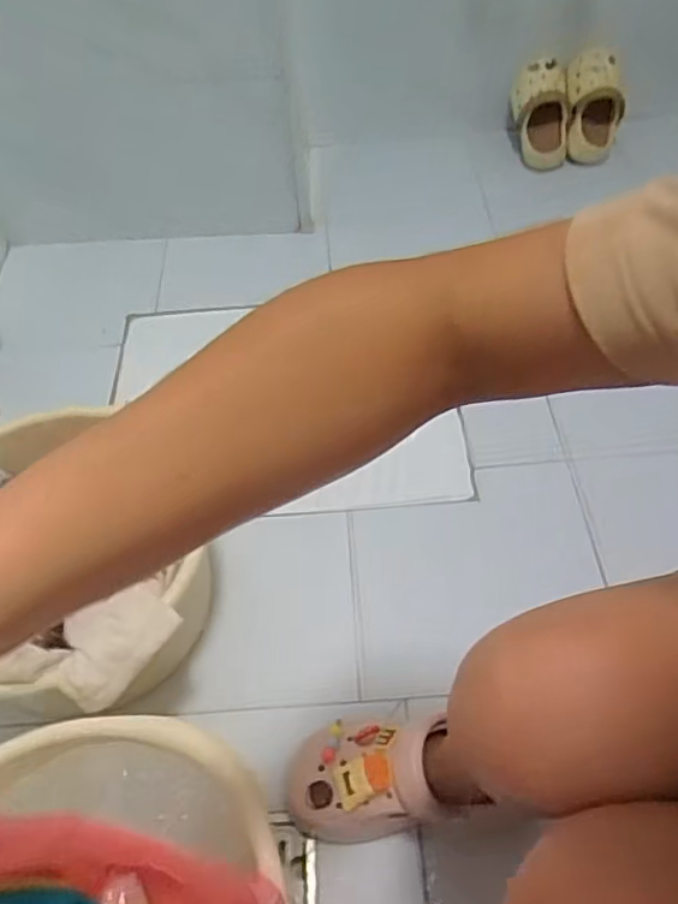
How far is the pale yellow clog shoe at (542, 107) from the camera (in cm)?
136.8
